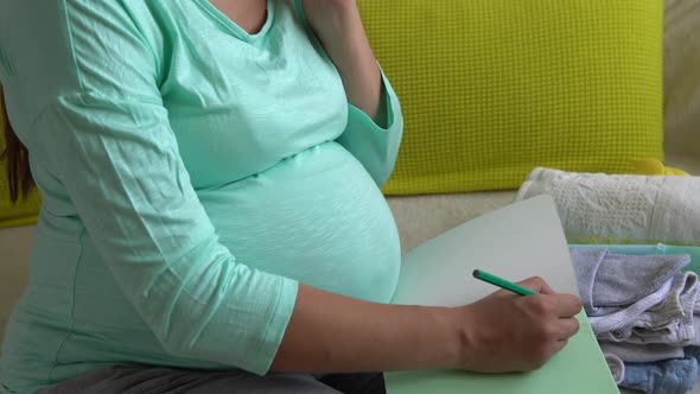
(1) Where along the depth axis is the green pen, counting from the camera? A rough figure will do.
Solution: Roughly 1135 mm.
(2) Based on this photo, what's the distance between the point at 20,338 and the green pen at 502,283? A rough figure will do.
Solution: Roughly 439 mm.
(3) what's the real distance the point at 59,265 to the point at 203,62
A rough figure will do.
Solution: Roughly 220 mm.
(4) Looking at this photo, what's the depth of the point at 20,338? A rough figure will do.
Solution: Roughly 1151 mm.
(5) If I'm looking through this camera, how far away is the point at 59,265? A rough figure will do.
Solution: Roughly 1118 mm.
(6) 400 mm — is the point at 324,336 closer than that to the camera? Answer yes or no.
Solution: No.
